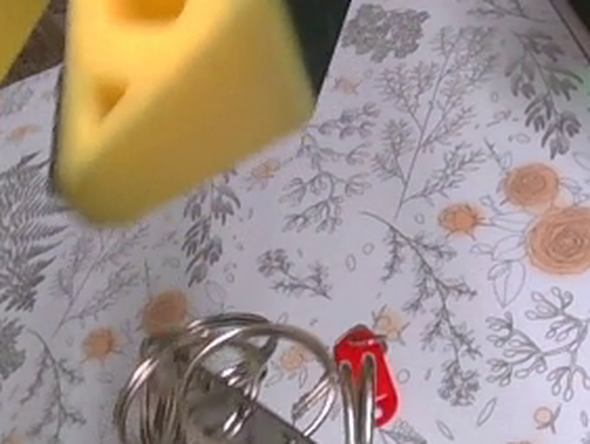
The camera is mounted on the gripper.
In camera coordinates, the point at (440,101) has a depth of 46.6 centimeters.
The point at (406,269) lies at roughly 39.5 centimeters from the camera.
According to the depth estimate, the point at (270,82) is 11.2 centimeters from the camera.
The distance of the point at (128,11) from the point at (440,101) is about 37.7 centimeters.
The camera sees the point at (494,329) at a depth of 35.4 centimeters.
